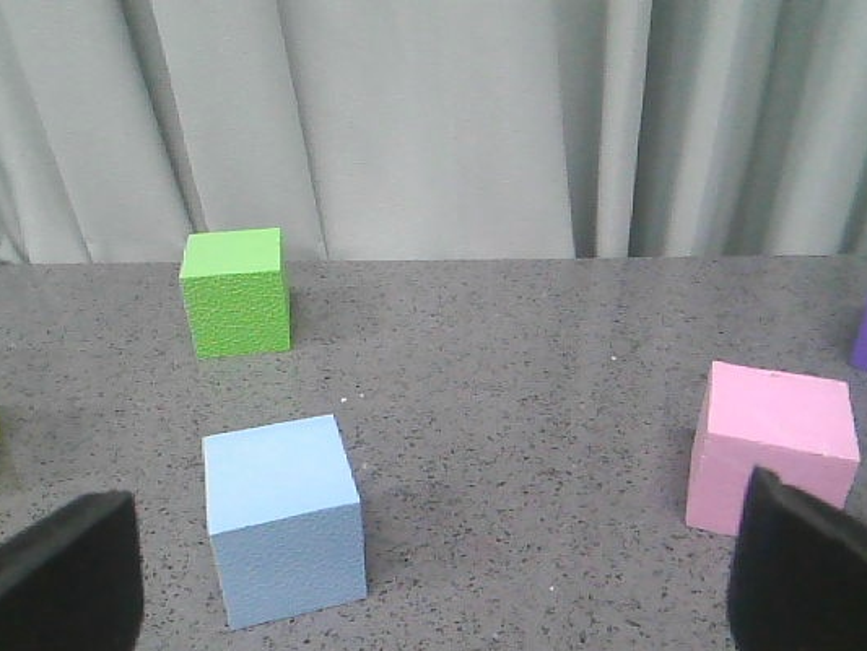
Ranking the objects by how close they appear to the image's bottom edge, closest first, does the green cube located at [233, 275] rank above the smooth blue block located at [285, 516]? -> No.
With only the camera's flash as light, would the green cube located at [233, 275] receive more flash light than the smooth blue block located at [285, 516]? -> No.
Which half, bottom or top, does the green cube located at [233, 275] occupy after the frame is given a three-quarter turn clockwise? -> Bottom.
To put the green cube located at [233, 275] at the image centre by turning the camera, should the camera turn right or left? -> Left.
